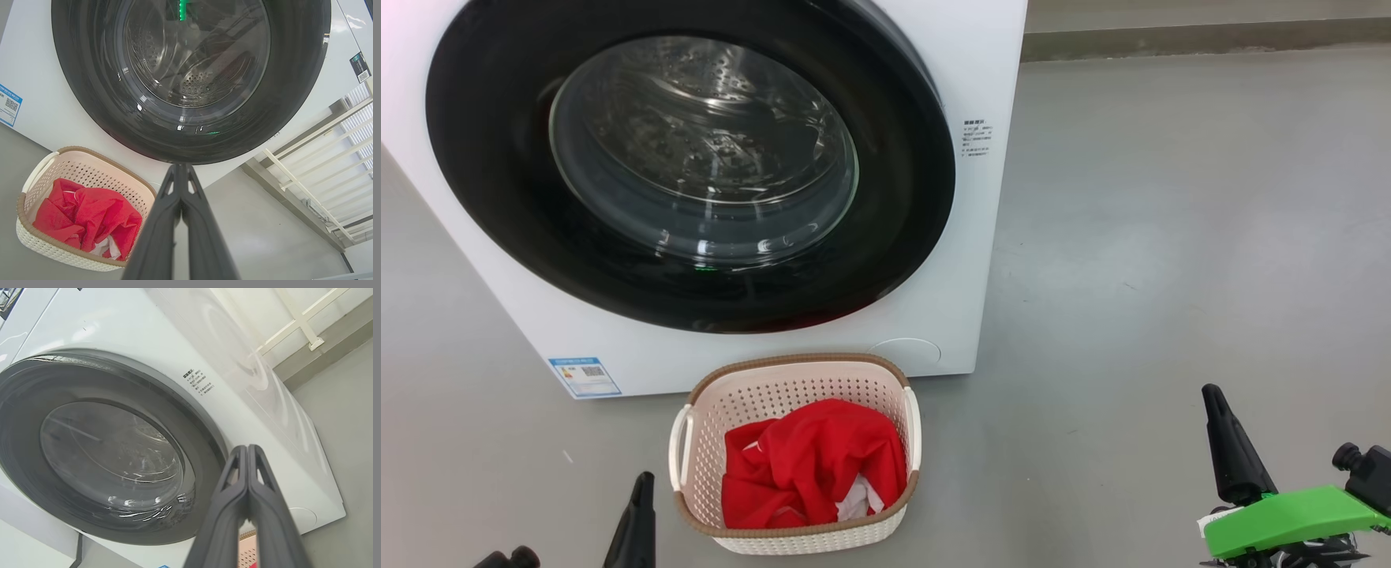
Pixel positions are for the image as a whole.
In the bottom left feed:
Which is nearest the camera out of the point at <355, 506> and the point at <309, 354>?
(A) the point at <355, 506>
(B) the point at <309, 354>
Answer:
(A) the point at <355, 506>
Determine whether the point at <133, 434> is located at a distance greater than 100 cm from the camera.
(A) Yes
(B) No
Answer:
(B) No
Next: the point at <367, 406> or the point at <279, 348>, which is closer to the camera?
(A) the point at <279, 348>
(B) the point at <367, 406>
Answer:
(B) the point at <367, 406>
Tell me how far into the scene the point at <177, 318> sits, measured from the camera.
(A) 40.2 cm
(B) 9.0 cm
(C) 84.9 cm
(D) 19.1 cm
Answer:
(A) 40.2 cm
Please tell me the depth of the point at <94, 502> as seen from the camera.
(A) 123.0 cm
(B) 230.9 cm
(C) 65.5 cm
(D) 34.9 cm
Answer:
(C) 65.5 cm
